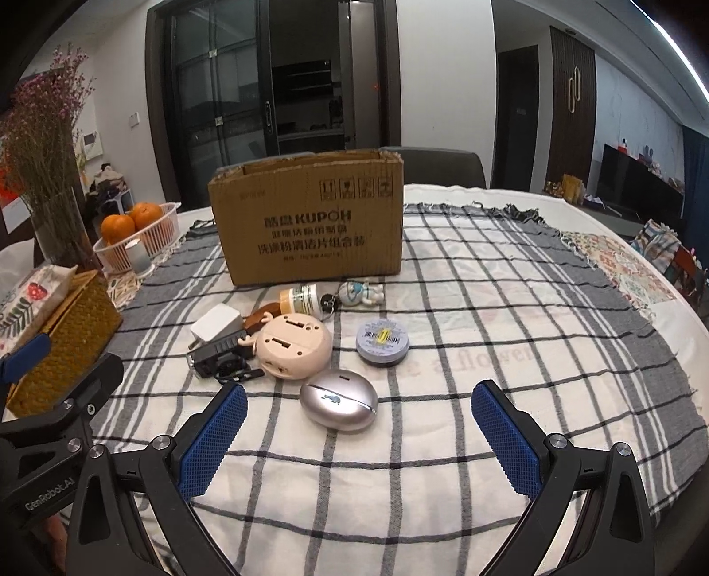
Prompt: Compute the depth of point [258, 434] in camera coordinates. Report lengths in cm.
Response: Roughly 19.6 centimetres.

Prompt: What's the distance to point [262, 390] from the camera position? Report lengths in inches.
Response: Close to 9.1 inches.

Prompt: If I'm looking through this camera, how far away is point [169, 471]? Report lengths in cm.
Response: It's about 5.1 centimetres away.

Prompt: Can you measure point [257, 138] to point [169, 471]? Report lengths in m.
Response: I'd say 1.786 metres.

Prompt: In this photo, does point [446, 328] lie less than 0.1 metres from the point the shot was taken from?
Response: no

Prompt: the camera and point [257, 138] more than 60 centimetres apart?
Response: yes

